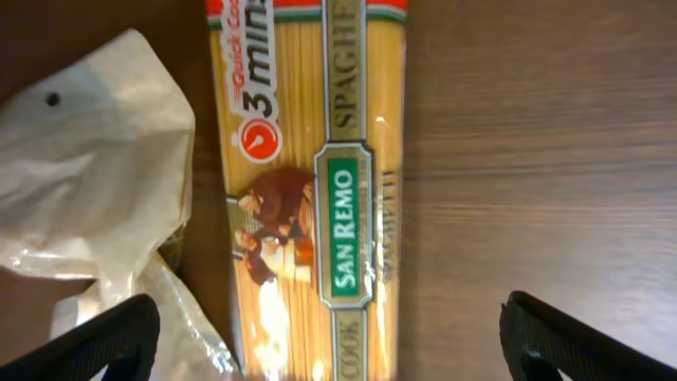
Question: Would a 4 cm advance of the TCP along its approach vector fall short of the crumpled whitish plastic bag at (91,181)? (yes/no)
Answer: Yes.

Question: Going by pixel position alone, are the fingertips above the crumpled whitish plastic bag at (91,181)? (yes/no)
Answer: No.

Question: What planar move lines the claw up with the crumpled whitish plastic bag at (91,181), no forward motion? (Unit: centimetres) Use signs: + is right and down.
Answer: -12.2, -0.2

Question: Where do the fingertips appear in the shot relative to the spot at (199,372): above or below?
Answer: Above.

